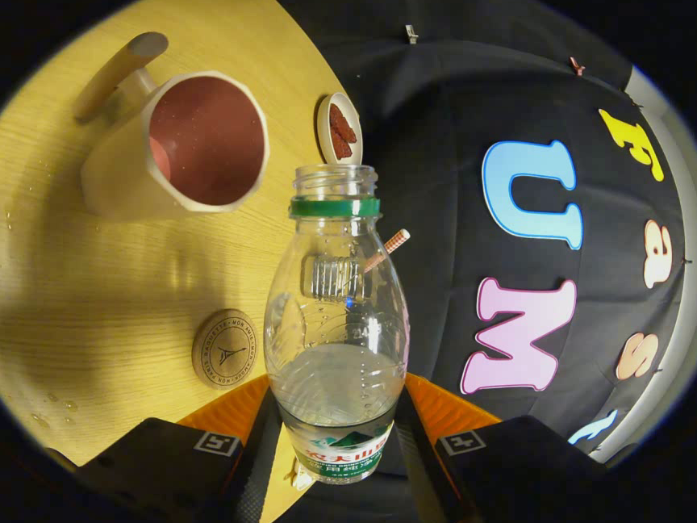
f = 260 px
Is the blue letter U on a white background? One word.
No
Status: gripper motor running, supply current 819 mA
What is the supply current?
819 mA
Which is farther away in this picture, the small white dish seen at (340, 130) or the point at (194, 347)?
small white dish seen at (340, 130)
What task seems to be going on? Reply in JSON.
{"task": "pouring liquid from a bottle into a mug", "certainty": "likely"}
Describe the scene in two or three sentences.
A gripper with orange and black fingers holds an open clear plastic bottle with some liquid in it over a light wooden table. On the table are a white mug with a pinkish-red interior, a round coaster and a small white dish holding reddish-brown items. Beside the table is black fabric with colorful letters on it.
